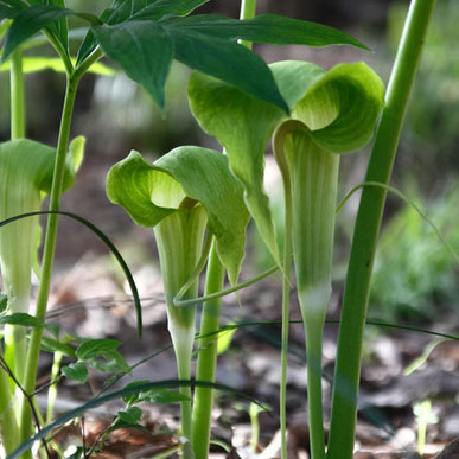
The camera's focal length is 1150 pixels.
- Estimate how far from the lens the plant stalk at (214,259) is. [cm] No need to be exact.
= 47
